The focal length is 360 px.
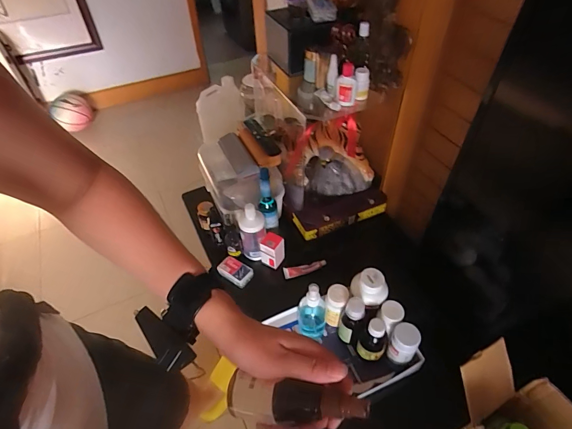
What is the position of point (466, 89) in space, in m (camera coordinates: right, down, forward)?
(0.332, -0.229, 0.653)

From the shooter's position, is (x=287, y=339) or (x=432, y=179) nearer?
(x=287, y=339)

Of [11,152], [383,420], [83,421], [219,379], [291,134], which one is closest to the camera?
[11,152]

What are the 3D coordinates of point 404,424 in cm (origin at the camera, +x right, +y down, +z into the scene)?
(24.5, 43.6, 73.8)

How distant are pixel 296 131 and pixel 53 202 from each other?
2.172 feet

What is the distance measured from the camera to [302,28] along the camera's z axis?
2.607 feet

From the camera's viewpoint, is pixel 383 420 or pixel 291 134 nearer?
pixel 383 420

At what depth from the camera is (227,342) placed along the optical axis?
31.4 cm

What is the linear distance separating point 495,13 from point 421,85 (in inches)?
7.10

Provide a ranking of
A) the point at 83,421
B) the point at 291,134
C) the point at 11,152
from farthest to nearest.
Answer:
the point at 291,134
the point at 83,421
the point at 11,152

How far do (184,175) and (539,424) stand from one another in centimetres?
227.4

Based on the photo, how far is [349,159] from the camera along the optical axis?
88.4 centimetres

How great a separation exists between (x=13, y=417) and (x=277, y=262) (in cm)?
60.5

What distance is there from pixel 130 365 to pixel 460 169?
3.078 feet

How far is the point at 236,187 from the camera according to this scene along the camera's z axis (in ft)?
3.162

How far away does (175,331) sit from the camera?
1.119ft

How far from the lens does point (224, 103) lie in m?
1.134

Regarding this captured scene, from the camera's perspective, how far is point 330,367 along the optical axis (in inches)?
11.95

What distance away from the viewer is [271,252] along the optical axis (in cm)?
82.1

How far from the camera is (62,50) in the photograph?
197.2 cm

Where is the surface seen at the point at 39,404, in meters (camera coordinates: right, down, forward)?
(-0.204, 0.157, 0.294)

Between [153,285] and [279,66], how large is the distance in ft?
2.140

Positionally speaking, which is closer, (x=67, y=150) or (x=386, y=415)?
(x=67, y=150)
